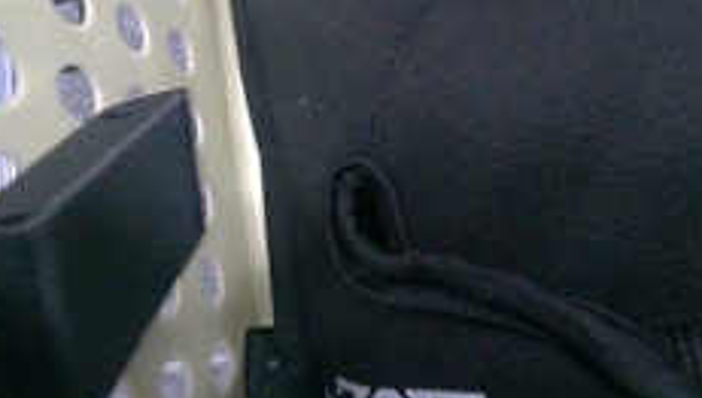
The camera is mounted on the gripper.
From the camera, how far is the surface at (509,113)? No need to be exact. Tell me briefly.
The estimated depth of the surface at (509,113) from the camera is 9 cm.

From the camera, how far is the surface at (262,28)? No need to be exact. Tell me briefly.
The estimated depth of the surface at (262,28) from the camera is 11 cm.

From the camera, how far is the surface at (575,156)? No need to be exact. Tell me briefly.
The estimated depth of the surface at (575,156) from the camera is 9 cm.

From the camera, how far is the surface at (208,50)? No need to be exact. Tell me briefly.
The estimated depth of the surface at (208,50) from the camera is 14 cm.

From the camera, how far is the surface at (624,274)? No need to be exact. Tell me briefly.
The estimated depth of the surface at (624,274) from the camera is 8 cm.

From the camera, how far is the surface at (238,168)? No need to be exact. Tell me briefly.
The estimated depth of the surface at (238,168) from the camera is 14 cm.

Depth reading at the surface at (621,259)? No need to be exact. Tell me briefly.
From where the picture was taken, the surface at (621,259) is about 8 cm away.

